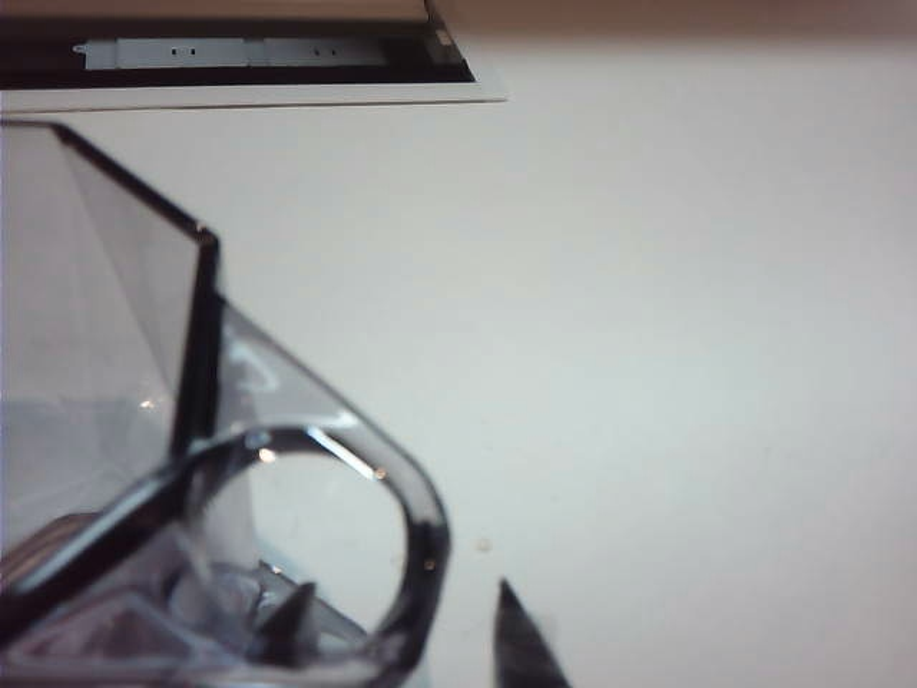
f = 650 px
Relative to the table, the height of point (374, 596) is 0.0cm.
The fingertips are 6.4cm off the table.
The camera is 16.2cm above the table.
